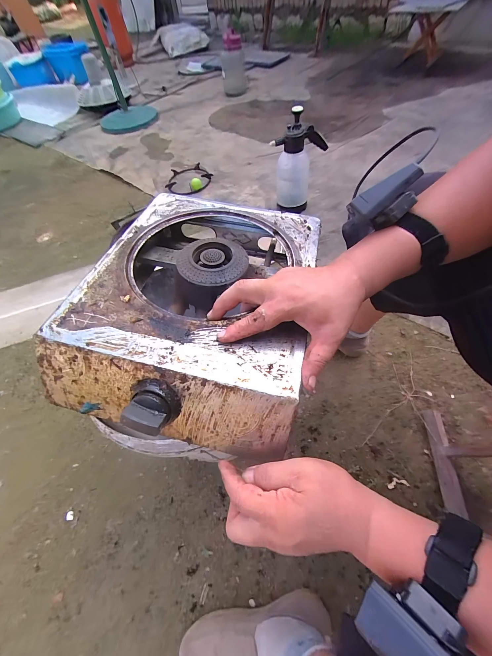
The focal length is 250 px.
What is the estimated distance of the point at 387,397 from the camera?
649mm

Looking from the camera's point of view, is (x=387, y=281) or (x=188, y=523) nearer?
(x=387, y=281)

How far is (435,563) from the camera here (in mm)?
181

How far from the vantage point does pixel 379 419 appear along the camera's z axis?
24.64 inches

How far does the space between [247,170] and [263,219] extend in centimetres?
106.9

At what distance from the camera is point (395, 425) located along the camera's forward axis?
2.020 feet

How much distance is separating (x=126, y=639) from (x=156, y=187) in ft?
5.117

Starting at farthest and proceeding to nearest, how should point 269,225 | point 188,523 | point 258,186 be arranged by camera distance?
point 258,186 > point 188,523 > point 269,225

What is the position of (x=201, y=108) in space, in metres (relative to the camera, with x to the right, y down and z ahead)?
(-0.300, -1.491, 1.730)

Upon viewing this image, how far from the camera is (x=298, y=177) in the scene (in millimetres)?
1010

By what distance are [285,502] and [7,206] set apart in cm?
187.2

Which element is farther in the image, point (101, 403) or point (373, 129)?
point (373, 129)

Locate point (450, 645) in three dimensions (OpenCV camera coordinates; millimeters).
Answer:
(125, 193, 155)

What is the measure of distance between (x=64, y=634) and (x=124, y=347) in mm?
615

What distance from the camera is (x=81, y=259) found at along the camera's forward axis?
108.8 centimetres

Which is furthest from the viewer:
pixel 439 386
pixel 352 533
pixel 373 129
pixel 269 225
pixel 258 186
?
pixel 373 129

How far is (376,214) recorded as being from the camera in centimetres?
26.8

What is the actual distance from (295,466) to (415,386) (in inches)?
22.48

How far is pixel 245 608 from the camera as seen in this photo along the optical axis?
0.465m

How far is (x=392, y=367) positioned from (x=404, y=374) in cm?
3.2

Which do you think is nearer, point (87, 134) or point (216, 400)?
point (216, 400)

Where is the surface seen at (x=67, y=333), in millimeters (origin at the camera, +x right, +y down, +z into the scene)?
(-195, 6, 278)

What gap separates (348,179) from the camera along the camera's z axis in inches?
45.55
